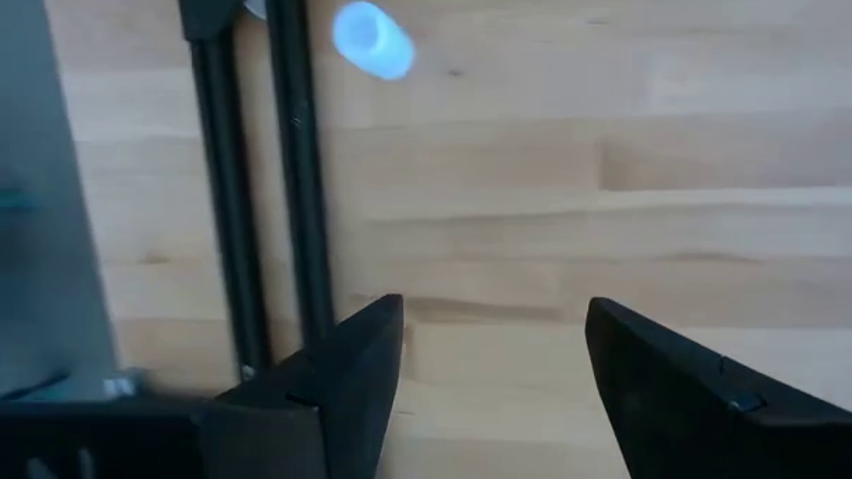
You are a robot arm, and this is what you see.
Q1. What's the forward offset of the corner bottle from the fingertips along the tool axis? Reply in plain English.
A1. The axial distance from the jaws to the corner bottle is 17.6 cm.

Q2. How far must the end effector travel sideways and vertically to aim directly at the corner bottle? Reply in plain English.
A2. To center the corner bottle on the tool axis, the gripper moves 5.8 cm left and 7.4 cm up.

